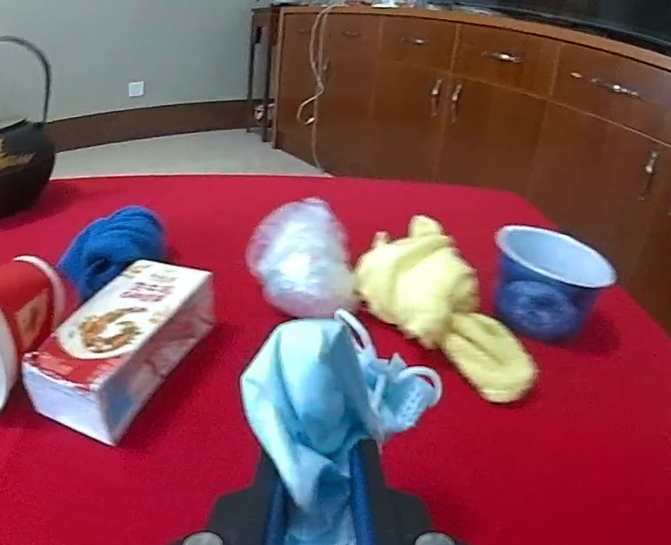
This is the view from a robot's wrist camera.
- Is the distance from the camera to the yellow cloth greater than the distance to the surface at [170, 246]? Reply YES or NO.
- NO
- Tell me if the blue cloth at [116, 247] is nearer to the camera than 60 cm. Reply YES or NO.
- YES
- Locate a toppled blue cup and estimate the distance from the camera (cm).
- This image doesn't seem to have a toppled blue cup in it.
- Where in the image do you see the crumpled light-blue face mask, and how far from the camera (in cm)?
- [321, 401], 9.5 cm
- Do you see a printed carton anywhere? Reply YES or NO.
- YES
